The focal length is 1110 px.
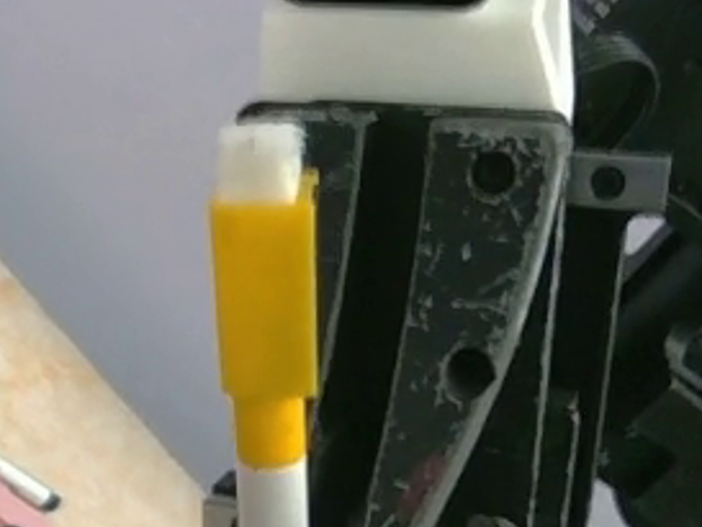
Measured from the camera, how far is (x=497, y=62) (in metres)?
0.209

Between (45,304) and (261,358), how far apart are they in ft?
2.076

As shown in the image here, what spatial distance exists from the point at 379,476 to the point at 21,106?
594 mm

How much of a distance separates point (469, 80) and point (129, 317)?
0.547 meters

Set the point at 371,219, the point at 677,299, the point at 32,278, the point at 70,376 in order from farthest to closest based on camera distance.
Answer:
the point at 32,278
the point at 70,376
the point at 677,299
the point at 371,219

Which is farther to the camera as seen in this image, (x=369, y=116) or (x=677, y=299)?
(x=677, y=299)

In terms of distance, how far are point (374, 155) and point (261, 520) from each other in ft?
0.265

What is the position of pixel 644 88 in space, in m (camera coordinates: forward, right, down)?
(0.261, 0.065, -0.038)

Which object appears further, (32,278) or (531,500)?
(32,278)

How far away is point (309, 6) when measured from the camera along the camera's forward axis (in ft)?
0.709

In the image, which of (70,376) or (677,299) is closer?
(677,299)

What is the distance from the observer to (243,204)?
0.126 meters

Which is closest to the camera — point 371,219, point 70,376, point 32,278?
point 371,219

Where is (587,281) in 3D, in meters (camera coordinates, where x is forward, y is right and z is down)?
(0.210, 0.043, 0.004)

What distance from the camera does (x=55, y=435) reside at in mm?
589

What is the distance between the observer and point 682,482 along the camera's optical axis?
0.276 meters

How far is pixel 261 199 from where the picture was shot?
0.126m

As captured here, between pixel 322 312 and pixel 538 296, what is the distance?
3.7 cm

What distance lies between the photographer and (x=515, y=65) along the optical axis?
208mm

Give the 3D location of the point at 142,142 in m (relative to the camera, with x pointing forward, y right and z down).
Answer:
(0.700, -0.132, -0.074)

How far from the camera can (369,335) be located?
0.617ft

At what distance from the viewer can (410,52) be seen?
0.211m

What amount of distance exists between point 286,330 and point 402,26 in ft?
0.320
